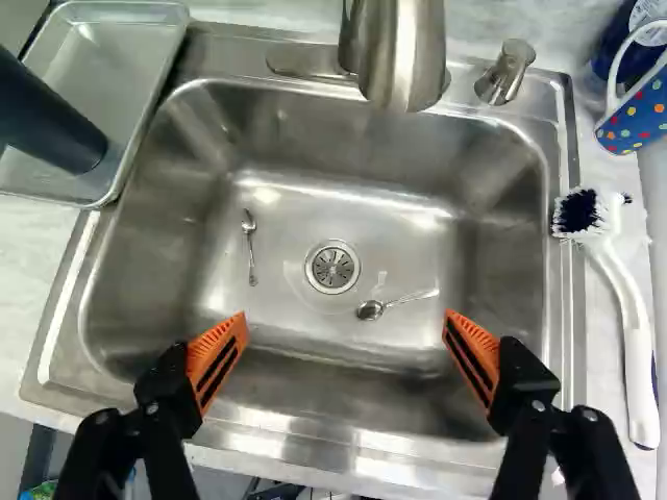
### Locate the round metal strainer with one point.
(334,267)

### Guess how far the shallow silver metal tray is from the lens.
319 millimeters

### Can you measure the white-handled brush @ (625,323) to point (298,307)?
465 millimeters

